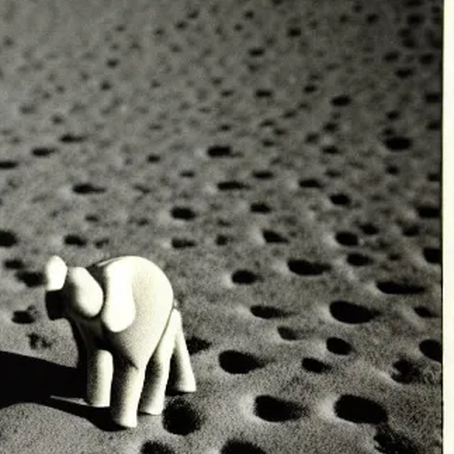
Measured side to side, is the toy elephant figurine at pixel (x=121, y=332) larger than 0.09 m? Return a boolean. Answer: False
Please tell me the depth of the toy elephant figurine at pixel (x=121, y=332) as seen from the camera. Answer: 44.7 cm, roughly.
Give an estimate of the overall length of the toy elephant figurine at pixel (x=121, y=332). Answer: Around 7.5 cm, longest side.
